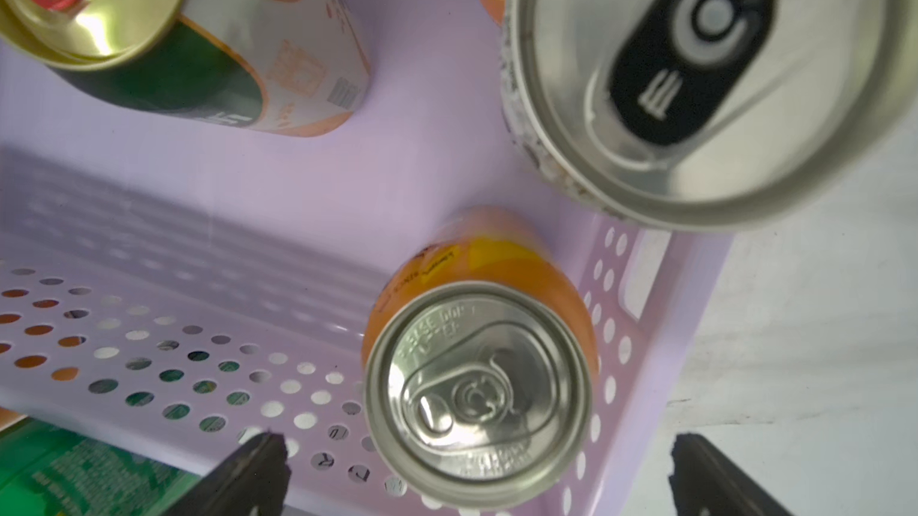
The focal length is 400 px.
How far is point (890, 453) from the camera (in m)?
0.214
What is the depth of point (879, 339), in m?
0.205
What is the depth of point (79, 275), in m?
0.207
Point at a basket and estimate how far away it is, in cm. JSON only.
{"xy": [156, 266], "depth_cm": 21.6}
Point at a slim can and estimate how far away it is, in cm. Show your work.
Pixel: (479, 352)
Edge pixels: (386, 461), (572, 285)
Size in pixels = sqrt((572 - 386)^2 + (461 - 285)^2) = 256 px
Real size ≈ 6.2 cm
Distance from the camera = focal length * real size / size in pixels = 400 * 6.2 / 256 = 9.7 cm
